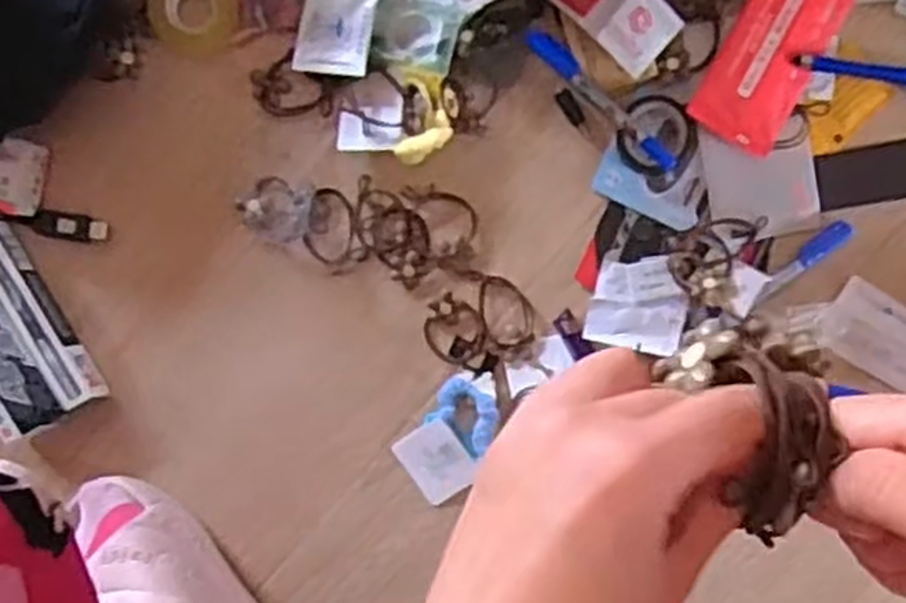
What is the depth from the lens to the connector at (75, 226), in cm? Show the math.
Opposite edges: (31, 221), (111, 234)
True size across the view ≈ 5.8 cm
Apparent size = √((111 - 31)² + (234 - 221)²) = 81 px
Focal length ≈ 980 px
Depth = focal length × true size / apparent size = 980 × 5.8 / 81 = 70.2 cm
